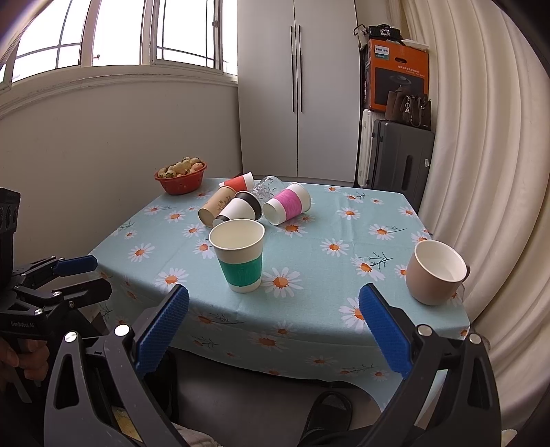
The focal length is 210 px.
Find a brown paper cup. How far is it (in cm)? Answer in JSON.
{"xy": [224, 194], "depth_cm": 46.6}
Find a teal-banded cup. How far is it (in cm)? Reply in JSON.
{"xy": [237, 241], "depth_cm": 30.0}
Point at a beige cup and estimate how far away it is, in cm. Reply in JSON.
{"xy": [434, 289], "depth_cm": 21.8}
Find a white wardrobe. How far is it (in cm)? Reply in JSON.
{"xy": [298, 52], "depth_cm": 120.5}
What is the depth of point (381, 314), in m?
0.083
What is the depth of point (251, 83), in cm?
143.4
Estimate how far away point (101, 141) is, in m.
0.550
